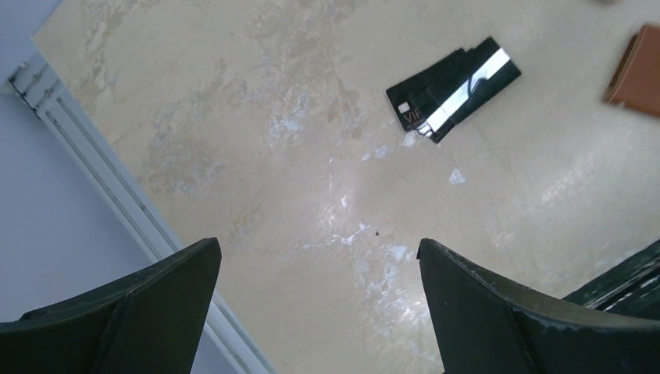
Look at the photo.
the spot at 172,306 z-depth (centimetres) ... 10.3
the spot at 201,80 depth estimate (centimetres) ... 43.4
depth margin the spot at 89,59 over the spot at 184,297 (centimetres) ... 35.4
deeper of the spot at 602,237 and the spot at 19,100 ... spot at 19,100
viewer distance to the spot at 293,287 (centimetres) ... 43.3
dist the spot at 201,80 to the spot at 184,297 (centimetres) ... 38.9
